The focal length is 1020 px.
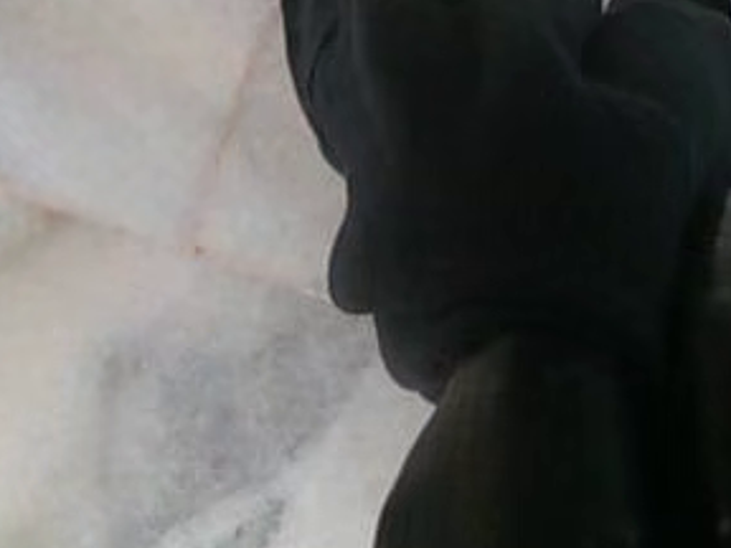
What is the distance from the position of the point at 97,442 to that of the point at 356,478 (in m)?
0.168

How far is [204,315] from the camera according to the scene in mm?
667

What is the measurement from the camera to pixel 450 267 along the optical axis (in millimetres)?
77

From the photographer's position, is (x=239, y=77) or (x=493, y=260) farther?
(x=239, y=77)

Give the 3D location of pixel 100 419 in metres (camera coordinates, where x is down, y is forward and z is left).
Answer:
(0.092, 0.692, 0.165)

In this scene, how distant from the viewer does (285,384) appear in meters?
0.667

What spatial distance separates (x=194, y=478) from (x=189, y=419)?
39mm

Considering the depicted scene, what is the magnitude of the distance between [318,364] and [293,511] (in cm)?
9.8

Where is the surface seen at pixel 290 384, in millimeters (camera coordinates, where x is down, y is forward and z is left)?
(69, 666, 44)

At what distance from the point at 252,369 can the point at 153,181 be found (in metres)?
0.133

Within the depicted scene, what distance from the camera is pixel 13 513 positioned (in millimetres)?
715

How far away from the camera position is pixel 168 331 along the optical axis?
673mm

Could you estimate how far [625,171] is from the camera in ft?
0.259

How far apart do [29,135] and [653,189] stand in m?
0.642

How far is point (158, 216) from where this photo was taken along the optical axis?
0.664m

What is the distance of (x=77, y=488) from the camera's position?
27.68 inches

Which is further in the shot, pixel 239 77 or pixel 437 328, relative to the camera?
pixel 239 77

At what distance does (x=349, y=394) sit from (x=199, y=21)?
250mm

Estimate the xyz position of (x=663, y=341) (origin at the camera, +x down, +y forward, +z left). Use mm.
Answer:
(5, 69, -21)

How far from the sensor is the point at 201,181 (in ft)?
2.148

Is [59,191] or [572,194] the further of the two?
[59,191]
